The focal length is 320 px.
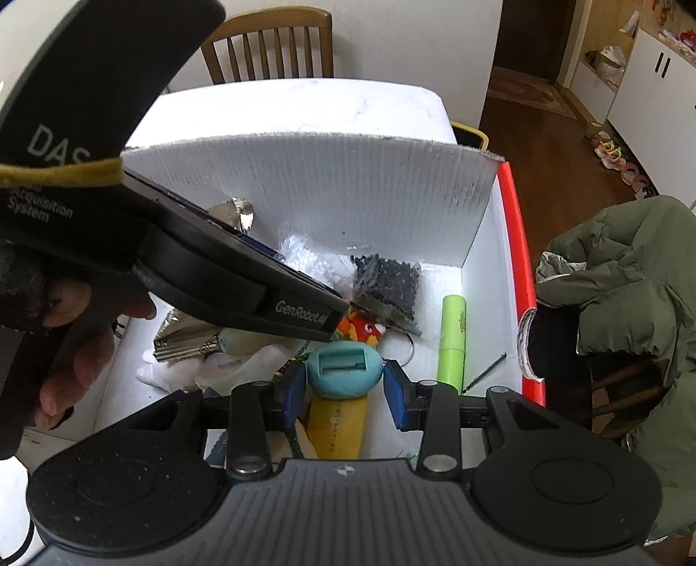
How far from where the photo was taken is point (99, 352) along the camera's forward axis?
97 millimetres

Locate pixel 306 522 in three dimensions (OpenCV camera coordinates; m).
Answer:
(-0.006, 0.037, 0.042)

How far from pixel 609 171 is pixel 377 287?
6.978 feet

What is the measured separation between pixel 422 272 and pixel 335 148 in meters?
0.115

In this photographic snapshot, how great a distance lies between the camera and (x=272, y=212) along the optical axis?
0.732 ft

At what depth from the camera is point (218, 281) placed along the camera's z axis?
0.080 metres

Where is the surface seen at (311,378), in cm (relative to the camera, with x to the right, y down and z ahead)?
(-1.4, 3.8, 13.8)

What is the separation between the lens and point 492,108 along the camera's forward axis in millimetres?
1675

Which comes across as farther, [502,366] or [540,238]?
[540,238]

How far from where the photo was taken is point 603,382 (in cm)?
44.2

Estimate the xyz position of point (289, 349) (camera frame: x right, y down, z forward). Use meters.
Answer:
(-0.031, 0.033, 0.181)

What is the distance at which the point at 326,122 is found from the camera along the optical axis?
0.354 meters

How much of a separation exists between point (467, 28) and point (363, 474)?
1.210m

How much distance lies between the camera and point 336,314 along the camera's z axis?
126 millimetres

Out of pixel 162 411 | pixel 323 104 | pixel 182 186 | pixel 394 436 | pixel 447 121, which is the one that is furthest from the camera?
pixel 323 104

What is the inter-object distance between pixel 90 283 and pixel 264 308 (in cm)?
6.1

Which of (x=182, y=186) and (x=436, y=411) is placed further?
(x=182, y=186)

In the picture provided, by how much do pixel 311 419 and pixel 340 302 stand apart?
76mm

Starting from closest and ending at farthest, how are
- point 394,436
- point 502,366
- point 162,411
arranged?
point 162,411
point 502,366
point 394,436

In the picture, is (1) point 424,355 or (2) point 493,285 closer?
(2) point 493,285

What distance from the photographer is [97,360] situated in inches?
3.75

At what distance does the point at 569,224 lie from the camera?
1202mm

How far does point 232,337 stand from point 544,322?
549 mm
